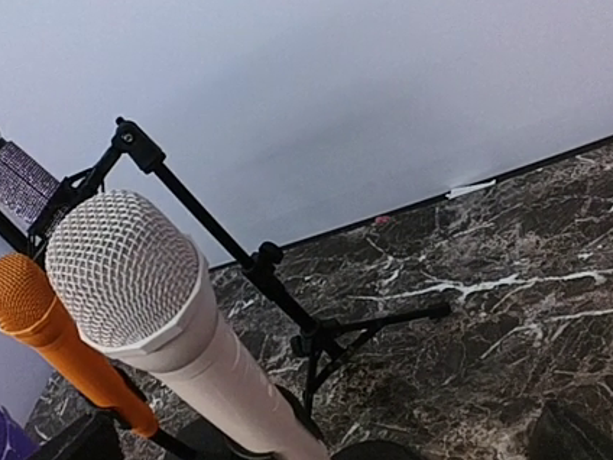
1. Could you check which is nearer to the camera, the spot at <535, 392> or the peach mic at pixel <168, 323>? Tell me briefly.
That's the peach mic at pixel <168, 323>.
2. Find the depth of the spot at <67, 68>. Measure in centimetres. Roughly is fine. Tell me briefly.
Depth: 61 cm.
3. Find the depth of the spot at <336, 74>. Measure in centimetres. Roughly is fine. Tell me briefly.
About 53 cm from the camera.
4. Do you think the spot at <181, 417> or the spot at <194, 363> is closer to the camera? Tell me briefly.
Looks like the spot at <194, 363>.
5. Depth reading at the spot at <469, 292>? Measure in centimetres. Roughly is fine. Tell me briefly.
Roughly 45 cm.
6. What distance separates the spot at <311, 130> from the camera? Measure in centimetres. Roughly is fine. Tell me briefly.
59 cm, roughly.
